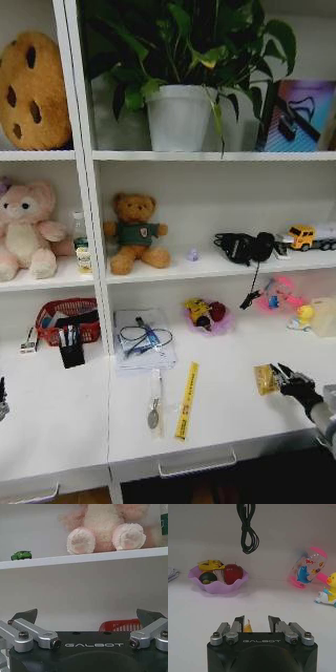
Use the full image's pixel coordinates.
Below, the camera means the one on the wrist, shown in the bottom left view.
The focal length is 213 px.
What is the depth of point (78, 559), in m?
0.486
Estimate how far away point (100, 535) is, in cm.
56.1
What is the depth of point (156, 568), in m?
0.685
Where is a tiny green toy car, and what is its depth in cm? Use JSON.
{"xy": [20, 555], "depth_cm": 56.2}
